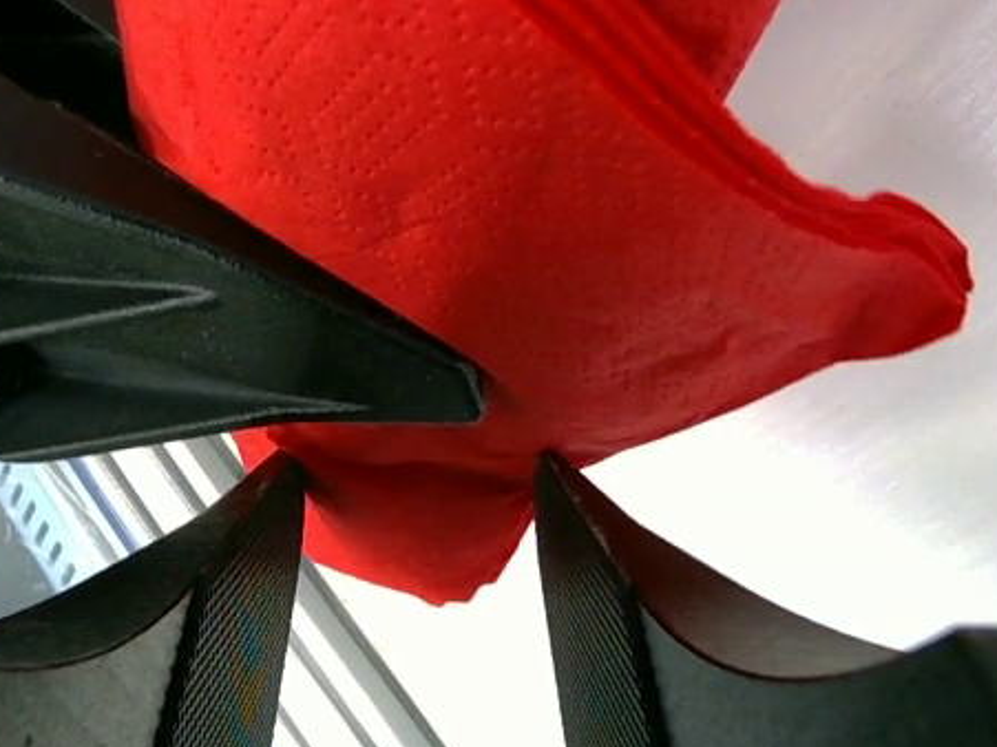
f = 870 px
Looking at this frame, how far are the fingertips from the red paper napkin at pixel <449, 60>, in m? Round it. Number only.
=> 0.09
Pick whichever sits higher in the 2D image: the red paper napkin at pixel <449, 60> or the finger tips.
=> the red paper napkin at pixel <449, 60>
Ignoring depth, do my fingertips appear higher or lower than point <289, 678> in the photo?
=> higher
